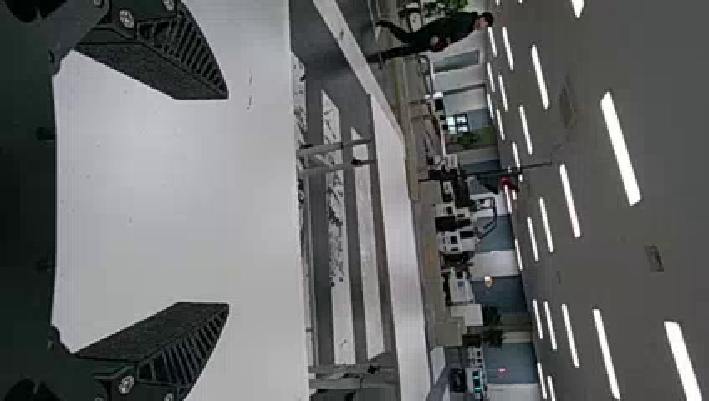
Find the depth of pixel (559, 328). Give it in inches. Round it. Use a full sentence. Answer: Seen from the camera, pixel (559, 328) lies at a depth of 334 in.
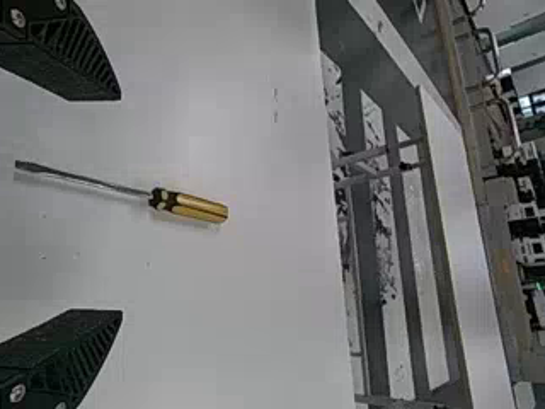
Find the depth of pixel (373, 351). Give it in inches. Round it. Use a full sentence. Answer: Seen from the camera, pixel (373, 351) lies at a depth of 88 in.
